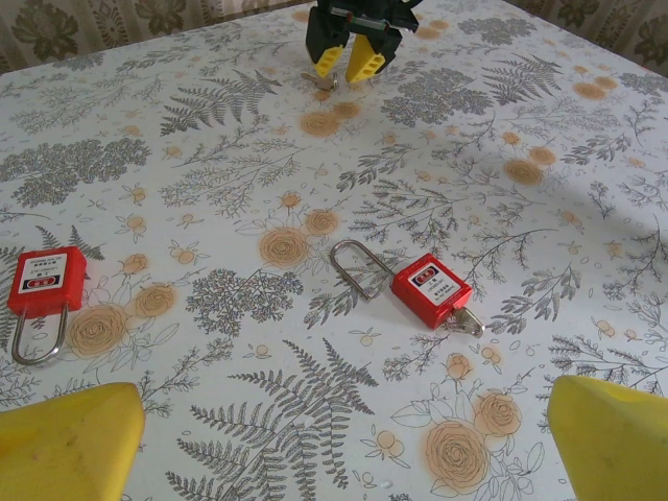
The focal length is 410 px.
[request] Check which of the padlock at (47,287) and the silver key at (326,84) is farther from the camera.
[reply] silver key
